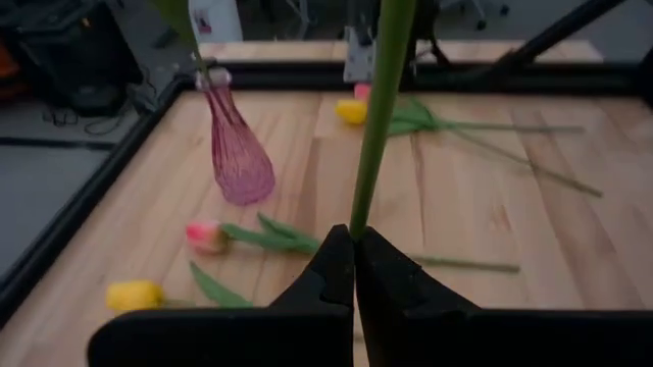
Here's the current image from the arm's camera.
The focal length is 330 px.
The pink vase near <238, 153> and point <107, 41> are 219.9 centimetres apart.
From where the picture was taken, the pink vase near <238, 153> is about 35.3 centimetres away.
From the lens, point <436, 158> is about 42.2 centimetres away.
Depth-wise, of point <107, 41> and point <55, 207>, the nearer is point <55, 207>.
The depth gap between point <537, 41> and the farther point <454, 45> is 14.6 centimetres.
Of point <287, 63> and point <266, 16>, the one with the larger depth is point <266, 16>.
